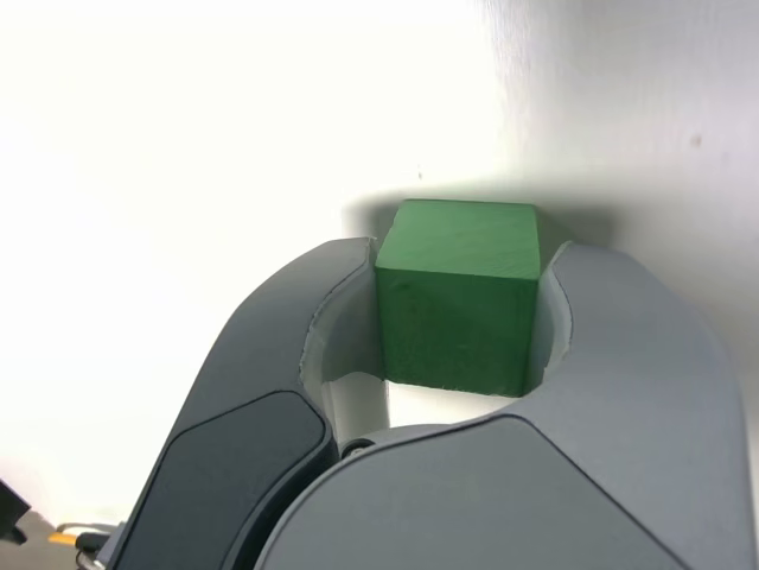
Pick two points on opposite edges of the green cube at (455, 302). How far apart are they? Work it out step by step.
Actual size ≈ 5.3 cm
Edge pixels: (450, 390), (462, 201)
Size in the image = √((462 - 450)² + (390 - 201)²) = 189 px
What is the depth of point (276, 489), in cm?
6.1
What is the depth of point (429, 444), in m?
0.060
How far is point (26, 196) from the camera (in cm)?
18.9
